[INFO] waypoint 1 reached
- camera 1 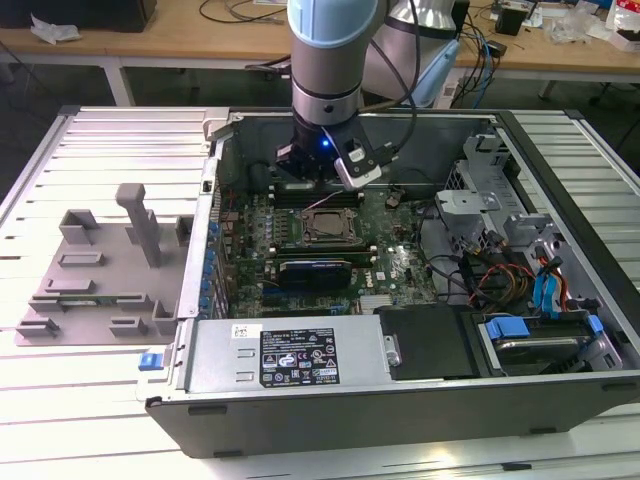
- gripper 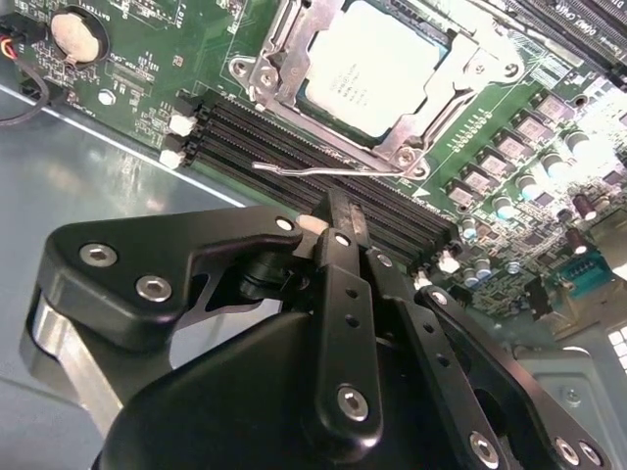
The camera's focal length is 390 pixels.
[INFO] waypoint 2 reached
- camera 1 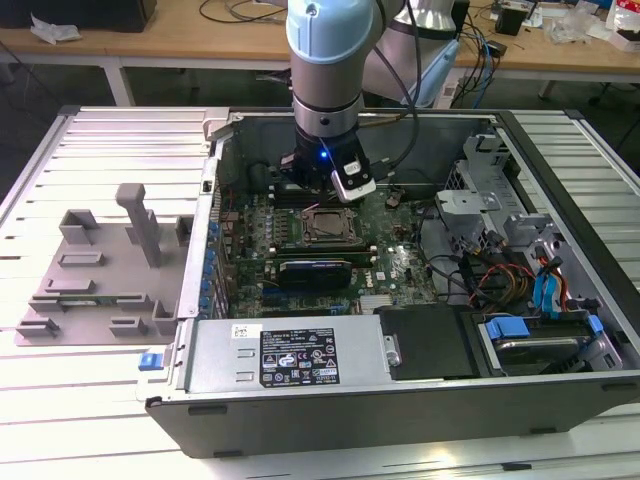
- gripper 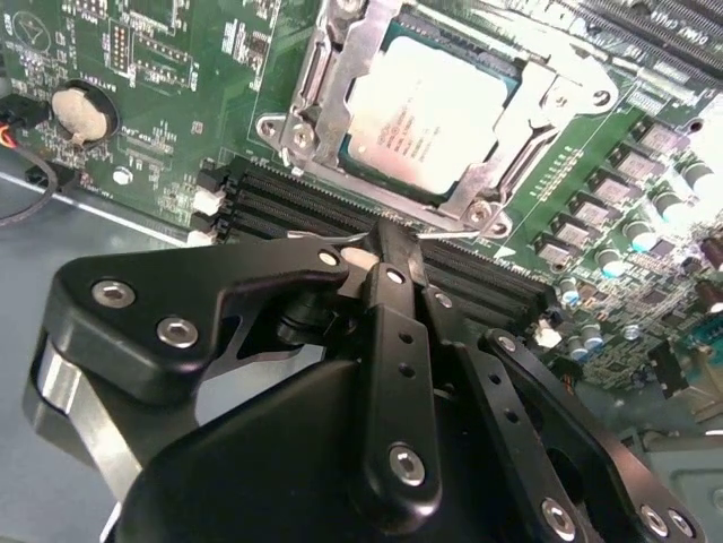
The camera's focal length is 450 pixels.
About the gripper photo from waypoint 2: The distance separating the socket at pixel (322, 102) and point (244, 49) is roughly 31 mm.
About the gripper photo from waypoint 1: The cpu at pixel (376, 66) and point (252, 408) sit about 133 mm from each other.
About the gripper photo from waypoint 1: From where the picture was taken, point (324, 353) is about 70 mm away.
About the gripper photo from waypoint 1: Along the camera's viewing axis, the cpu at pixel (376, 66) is 151 mm out.
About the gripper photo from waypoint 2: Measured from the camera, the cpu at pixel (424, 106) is 141 mm away.
